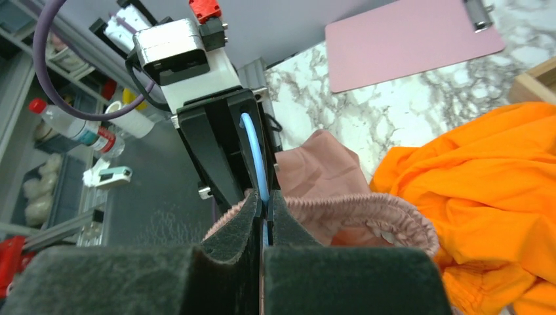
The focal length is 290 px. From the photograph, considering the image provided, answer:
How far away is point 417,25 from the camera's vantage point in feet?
1.916

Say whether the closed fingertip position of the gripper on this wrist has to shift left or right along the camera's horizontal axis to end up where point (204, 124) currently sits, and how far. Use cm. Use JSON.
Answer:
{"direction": "left", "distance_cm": 5.0}

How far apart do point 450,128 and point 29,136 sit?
2.870 m

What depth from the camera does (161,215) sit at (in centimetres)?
64.2

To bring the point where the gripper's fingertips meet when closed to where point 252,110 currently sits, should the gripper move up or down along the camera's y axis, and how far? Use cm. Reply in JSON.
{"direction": "up", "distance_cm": 5.5}

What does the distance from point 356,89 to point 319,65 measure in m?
0.120

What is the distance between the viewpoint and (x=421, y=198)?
35.3cm

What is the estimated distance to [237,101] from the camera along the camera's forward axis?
213 mm

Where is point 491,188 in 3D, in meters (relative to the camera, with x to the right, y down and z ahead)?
(0.244, 0.033, 0.323)

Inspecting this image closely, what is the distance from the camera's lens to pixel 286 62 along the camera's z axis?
70.1 centimetres

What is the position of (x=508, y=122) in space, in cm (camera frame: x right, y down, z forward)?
(30.4, -4.9, 37.2)

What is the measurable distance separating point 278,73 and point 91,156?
2137mm

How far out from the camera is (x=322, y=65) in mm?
646

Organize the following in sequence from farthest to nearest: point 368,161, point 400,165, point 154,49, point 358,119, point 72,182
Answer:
point 72,182
point 358,119
point 368,161
point 400,165
point 154,49

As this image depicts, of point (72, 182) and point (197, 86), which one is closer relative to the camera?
point (197, 86)

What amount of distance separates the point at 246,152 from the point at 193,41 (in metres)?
0.087

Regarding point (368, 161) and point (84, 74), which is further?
point (84, 74)

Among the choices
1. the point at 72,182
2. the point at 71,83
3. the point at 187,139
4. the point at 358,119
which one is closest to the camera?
the point at 187,139

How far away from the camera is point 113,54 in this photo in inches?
24.78

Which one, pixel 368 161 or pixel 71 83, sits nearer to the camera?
pixel 368 161

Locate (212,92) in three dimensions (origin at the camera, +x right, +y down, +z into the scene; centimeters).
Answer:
(-5.2, -5.1, 21.9)

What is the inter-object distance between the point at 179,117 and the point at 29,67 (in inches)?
102.47

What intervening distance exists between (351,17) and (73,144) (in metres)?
2.377

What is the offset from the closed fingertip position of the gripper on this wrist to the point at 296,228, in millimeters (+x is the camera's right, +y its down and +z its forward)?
(11, 3, -58)

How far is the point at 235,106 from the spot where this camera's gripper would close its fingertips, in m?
0.091

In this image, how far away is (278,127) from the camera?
2.016 ft

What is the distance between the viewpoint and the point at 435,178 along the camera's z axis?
14.16 inches
